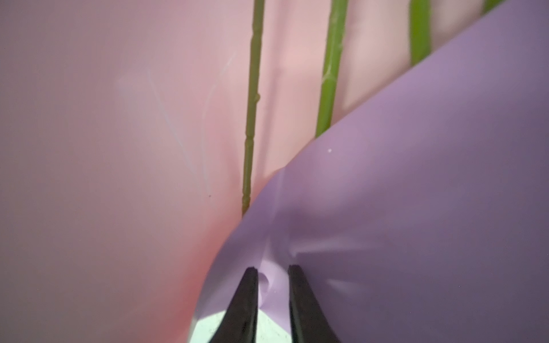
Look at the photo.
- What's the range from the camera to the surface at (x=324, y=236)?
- roughly 89 millimetres
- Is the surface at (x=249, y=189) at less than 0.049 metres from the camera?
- nope
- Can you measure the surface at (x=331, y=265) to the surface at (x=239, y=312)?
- roughly 45 millimetres
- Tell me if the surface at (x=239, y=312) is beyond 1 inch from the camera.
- yep
